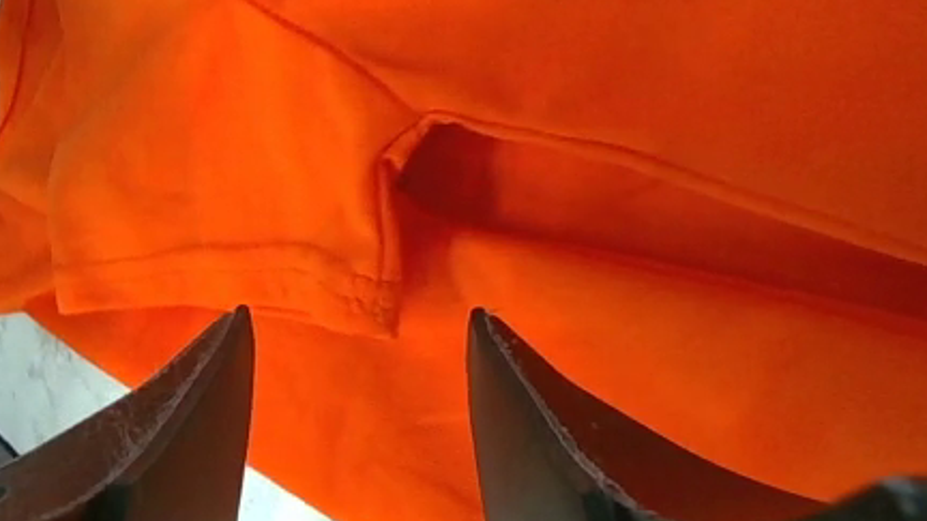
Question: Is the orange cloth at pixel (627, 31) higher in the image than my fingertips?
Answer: yes

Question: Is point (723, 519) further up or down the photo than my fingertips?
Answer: down

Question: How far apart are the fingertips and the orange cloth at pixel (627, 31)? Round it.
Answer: 8 centimeters

